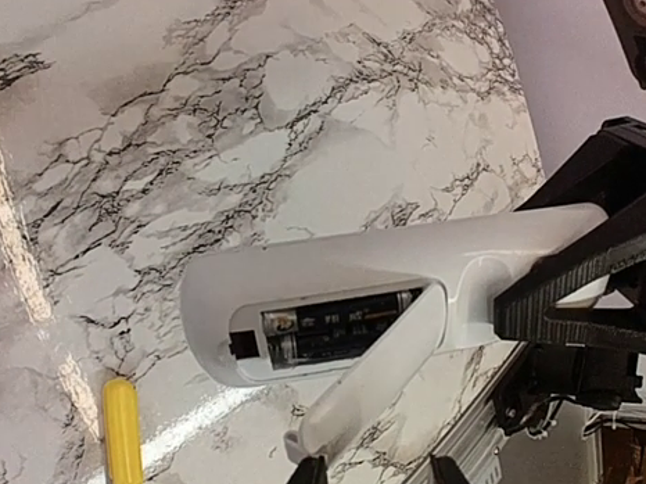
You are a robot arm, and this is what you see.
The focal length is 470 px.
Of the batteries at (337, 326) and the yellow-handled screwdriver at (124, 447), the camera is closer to the batteries.
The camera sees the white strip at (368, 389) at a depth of 4.0 in.
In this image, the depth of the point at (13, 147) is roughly 7.9 in.
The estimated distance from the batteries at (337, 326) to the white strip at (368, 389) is 1.1 in.
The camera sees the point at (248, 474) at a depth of 10.9 in.
